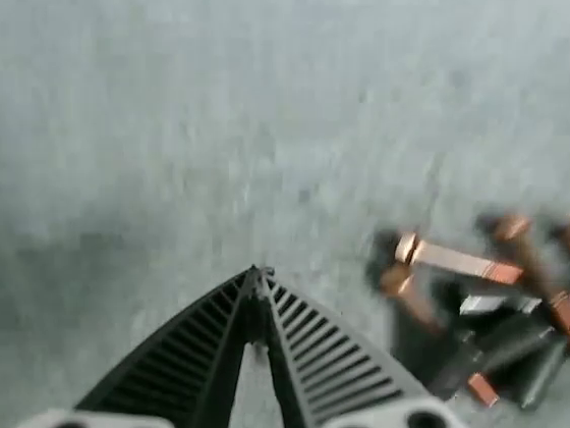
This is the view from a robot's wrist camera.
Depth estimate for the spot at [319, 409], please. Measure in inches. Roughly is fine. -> It's 3 in away.
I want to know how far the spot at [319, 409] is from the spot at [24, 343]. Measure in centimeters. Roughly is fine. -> It's about 17 cm.
